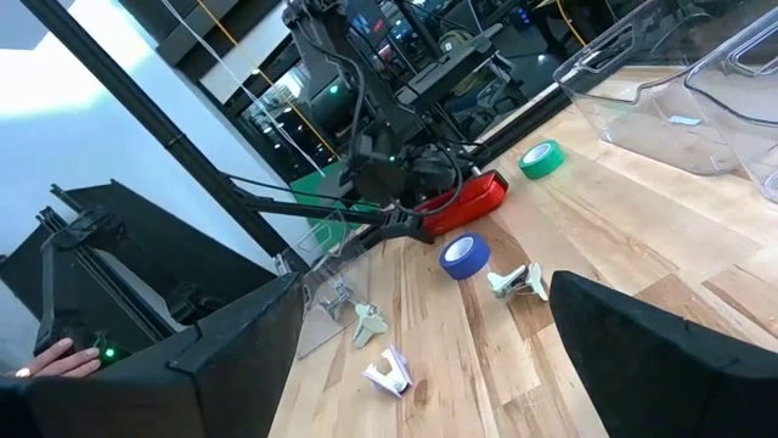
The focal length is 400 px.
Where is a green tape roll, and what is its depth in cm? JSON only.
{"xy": [541, 159], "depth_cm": 54.9}
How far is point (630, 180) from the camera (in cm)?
42.0
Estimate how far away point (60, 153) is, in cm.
276.2
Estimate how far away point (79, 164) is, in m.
2.82
